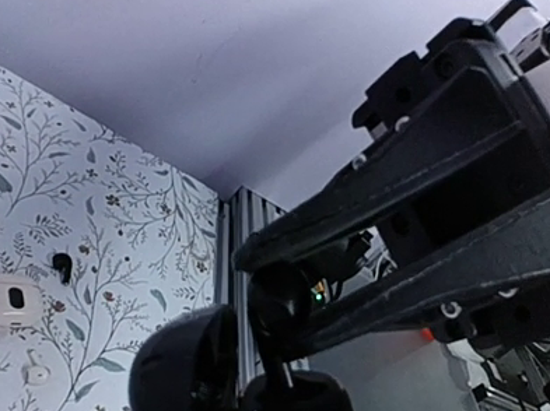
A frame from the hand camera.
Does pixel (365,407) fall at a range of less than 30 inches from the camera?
Yes
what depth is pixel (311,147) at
The depth is 726 millimeters.
